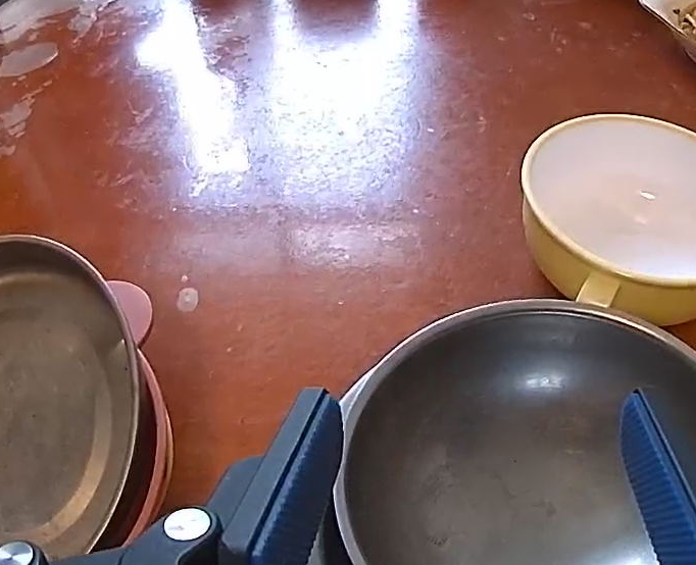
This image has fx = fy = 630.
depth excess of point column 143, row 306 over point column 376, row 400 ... 6cm
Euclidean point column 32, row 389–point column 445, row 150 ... 25cm
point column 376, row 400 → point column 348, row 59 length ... 31cm
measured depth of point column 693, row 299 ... 22cm
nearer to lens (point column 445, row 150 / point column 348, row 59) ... point column 445, row 150
